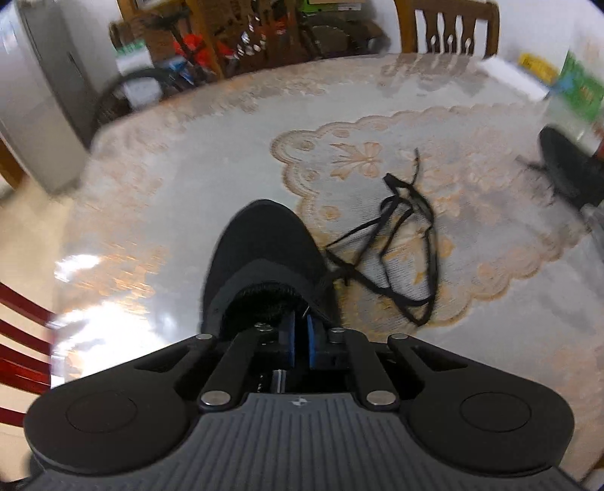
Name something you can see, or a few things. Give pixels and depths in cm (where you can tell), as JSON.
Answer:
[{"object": "red chair", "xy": [23, 339]}, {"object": "green packet", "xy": [580, 90]}, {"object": "shoe", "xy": [264, 241]}, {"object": "black shoelace", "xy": [407, 241], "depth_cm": 24.9}]

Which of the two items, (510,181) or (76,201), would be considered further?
(76,201)

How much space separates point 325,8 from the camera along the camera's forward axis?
1.180m

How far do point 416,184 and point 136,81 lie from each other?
1596mm

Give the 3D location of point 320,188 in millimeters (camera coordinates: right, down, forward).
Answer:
(22, -62, 291)

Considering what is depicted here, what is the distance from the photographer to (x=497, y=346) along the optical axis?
186 millimetres

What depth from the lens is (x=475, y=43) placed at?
559 mm

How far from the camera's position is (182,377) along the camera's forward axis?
0.203 feet

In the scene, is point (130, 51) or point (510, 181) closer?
point (510, 181)

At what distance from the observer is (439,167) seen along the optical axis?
29.7 cm

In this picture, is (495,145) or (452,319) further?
(495,145)

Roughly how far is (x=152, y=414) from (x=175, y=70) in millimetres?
1469

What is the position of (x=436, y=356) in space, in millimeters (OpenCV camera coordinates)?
(41, 32, 73)

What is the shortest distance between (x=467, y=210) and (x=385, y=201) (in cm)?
9.2

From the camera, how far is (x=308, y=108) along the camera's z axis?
38.1 centimetres

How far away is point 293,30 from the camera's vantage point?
0.894 metres

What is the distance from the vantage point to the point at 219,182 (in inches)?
12.26

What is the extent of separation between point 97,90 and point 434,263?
2371 millimetres
